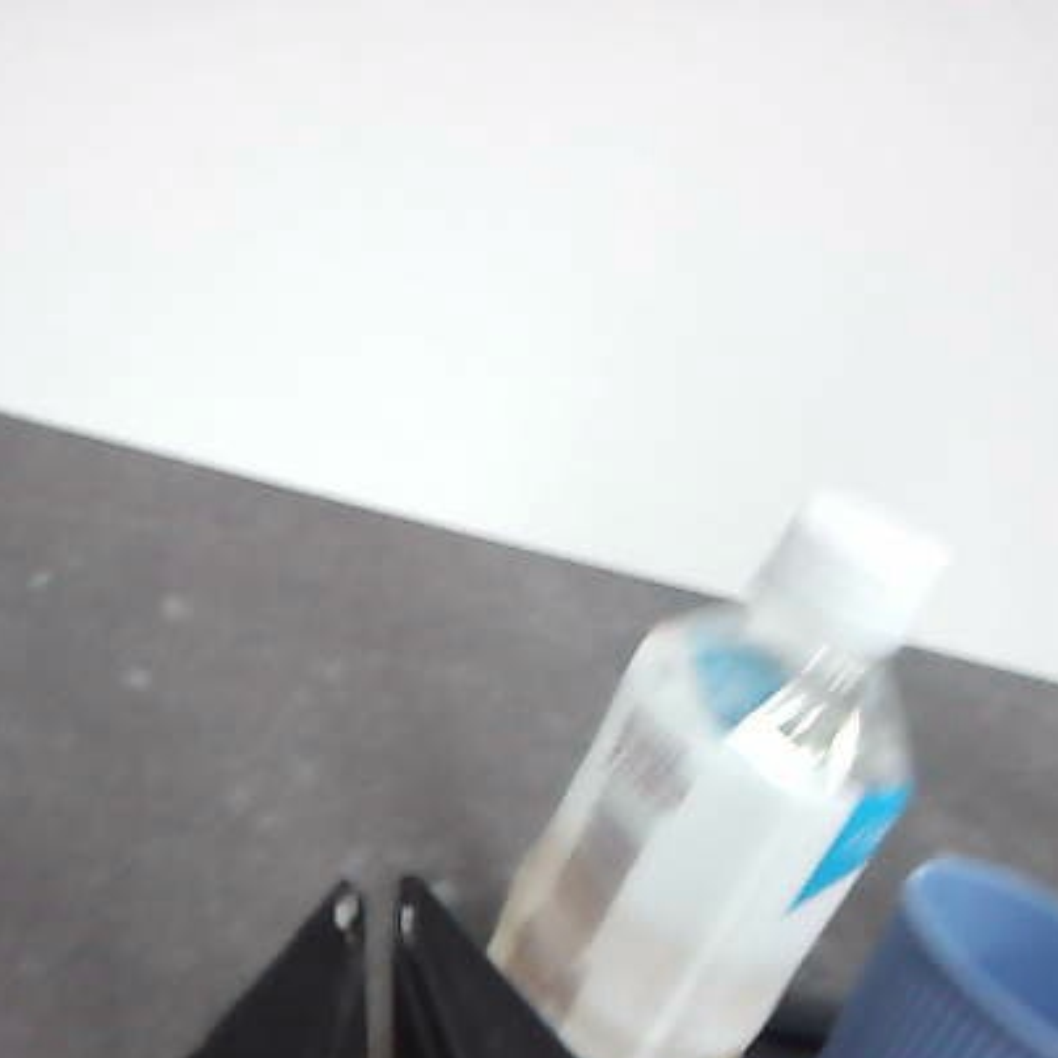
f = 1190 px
Taking the bottle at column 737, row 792 as the starting point, is the white cap at column 847, row 569 up or down in the frame?
(1) up
(2) down
1
Assuming the camera doesn't move, which way should the white cap at column 847, row 569 be pushed sideways so it sits in the horizontal centre of the image?
(1) right
(2) left
2
I'm curious, is the white cap at column 847, row 569 wider than 1.6 centimeters?
(1) No
(2) Yes
2
